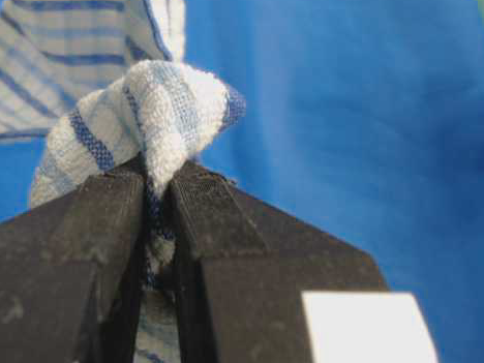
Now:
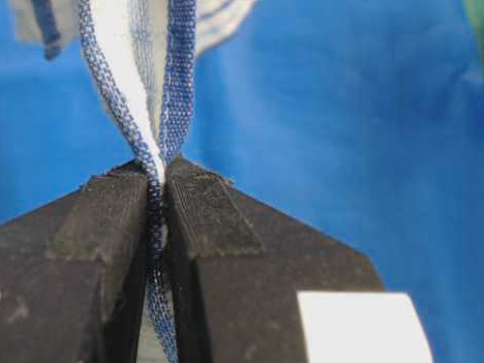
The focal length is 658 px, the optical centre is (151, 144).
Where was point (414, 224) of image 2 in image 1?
[465, 282]
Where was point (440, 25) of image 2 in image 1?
[476, 85]
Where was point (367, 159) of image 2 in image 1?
[411, 215]
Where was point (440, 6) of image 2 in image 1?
[475, 67]
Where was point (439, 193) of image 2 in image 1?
out of view
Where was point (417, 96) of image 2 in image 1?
[459, 153]
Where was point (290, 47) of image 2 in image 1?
[327, 106]
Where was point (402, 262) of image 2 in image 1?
[455, 321]
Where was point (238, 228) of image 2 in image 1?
on the gripper
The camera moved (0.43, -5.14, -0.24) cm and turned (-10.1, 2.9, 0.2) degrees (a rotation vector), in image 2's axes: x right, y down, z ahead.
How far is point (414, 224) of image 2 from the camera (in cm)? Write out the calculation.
Same point in image 1: (465, 282)
Lens distortion: small
Without the rotation = (465, 282) rotated by (10.1, -2.9, -0.2) degrees = (419, 161)
Disparity in y = 161 - 224 = -63 px
Pixels from centre = 161 - 144 = 17 px
Depth = (focal length × move down - pixels from centre × move ahead) / disparity = (658 × (-5.14) - 17 × (-0.24)) / (-63) = (-3382.12 - (-4.08)) / (-63) = -3378.04 / (-63) = 53.6 cm
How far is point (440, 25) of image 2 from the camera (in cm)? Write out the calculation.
Same point in image 1: (476, 85)
Lens distortion: small
Without the rotation = (476, 85) rotated by (10.1, -2.9, -0.2) degrees = (445, -33)
Disparity in y = -33 - 25 = -58 px
Pixels from centre = -33 - 144 = -177 px
Depth = (focal length × move down - pixels from centre × move ahead) / disparity = (658 × (-5.14) - (-177) × (-0.24)) / (-58) = (-3382.12 - 42.48) / (-58) = -3424.6 / (-58) = 59.0 cm
